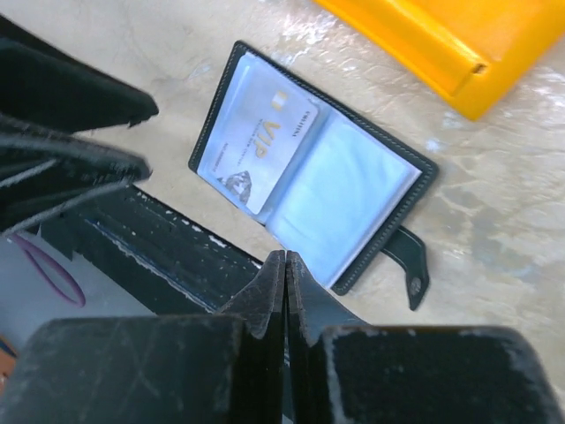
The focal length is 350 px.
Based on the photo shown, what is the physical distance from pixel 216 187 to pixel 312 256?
91 millimetres

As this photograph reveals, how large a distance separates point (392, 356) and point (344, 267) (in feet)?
0.630

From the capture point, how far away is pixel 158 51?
27.5 centimetres

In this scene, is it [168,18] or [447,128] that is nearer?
[447,128]

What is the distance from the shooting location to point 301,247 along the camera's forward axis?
0.782 feet

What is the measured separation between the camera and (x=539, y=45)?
110mm

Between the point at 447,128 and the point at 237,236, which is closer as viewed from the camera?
the point at 447,128

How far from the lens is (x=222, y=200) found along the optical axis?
0.277 m

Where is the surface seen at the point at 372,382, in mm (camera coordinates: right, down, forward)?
(7, 14, 30)

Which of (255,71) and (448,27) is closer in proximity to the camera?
(448,27)

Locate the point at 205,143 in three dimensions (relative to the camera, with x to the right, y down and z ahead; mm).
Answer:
(-64, -56, 262)

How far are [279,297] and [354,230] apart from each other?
5.05 inches

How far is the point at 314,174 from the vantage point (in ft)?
0.727

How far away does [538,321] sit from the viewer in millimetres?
185

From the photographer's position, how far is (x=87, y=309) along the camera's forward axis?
0.407 meters

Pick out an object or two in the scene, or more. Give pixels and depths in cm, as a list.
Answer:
- pale credit card marked VIP (260, 146): 23.5 cm

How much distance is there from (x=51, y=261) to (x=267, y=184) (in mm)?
344

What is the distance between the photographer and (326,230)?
226 mm
